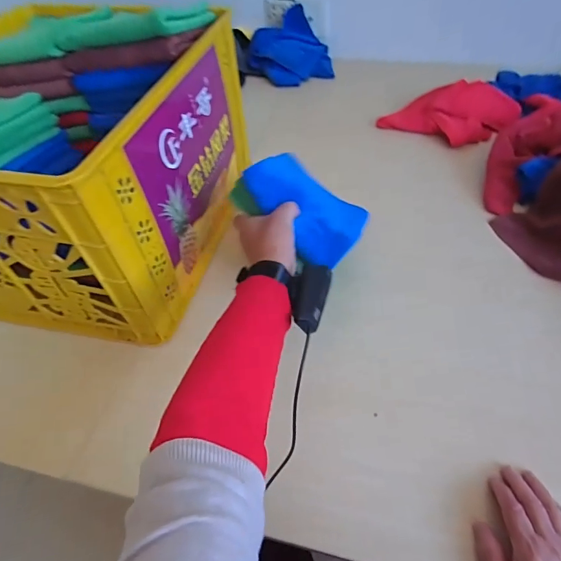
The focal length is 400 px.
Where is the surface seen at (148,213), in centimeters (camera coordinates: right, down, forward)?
(-15.8, -8.0, 48.8)

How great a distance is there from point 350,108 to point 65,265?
0.819m

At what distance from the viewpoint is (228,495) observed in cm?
24.2

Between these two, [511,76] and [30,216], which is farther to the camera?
[511,76]

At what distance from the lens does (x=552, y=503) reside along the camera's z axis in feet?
1.265

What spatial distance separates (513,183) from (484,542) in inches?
24.57

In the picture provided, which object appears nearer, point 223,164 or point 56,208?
point 56,208

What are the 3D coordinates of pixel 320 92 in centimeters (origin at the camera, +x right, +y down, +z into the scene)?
(11.3, -52.6, 112.3)

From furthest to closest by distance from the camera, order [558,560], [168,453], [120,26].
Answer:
1. [120,26]
2. [558,560]
3. [168,453]

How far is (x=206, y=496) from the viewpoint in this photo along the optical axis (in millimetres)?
228

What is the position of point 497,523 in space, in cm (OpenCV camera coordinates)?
(22.3, 25.0, 39.3)

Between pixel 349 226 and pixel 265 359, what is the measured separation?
28.9 cm

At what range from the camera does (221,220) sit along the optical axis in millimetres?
713

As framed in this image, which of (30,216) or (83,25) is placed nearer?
(30,216)

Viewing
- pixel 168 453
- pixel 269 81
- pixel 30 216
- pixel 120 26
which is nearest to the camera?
pixel 168 453

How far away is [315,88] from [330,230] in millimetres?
776

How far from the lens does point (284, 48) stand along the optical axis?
1.208m

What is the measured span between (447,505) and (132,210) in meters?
0.484

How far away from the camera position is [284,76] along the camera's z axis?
47.06 inches

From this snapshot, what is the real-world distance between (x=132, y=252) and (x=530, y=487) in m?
0.507

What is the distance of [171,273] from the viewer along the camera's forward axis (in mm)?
566

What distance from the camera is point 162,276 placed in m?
0.547

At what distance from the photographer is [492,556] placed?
0.369m
